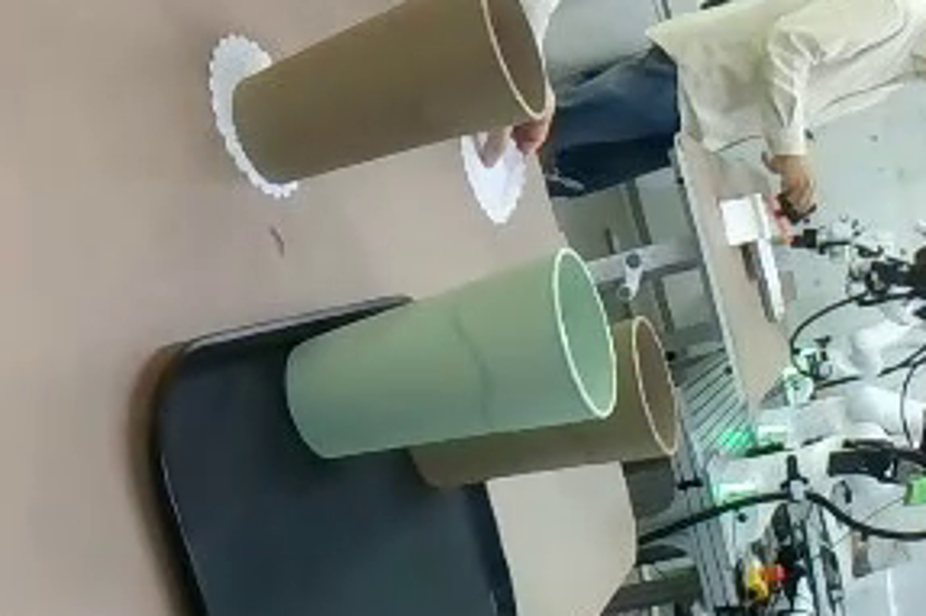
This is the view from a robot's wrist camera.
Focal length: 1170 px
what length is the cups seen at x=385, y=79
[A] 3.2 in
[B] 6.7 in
B
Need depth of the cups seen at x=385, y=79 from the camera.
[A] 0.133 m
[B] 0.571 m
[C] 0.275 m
B
